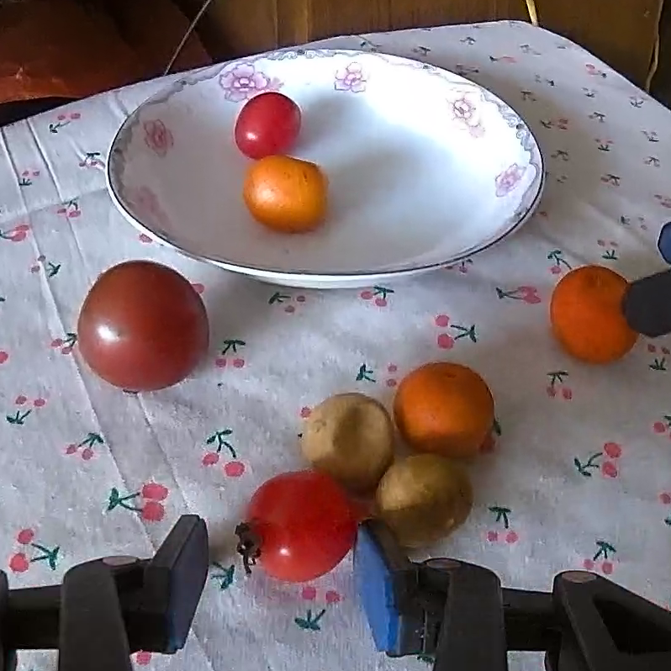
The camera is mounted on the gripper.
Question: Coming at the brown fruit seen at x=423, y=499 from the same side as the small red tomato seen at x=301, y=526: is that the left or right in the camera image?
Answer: left

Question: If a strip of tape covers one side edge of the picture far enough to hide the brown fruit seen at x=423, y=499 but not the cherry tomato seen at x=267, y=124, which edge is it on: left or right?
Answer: right

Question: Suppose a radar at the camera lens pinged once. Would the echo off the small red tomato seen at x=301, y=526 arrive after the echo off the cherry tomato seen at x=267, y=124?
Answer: no

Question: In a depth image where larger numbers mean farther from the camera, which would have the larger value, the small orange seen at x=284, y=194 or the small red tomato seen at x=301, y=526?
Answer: the small orange

